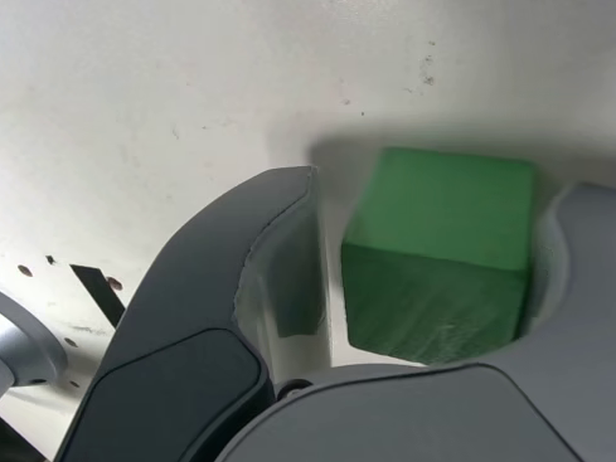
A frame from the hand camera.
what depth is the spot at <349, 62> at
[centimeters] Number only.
12.3
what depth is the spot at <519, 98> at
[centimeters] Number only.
11.4
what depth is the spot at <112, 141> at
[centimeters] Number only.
17.4
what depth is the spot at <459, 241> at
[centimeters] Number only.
10.5
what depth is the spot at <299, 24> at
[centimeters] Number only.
12.1
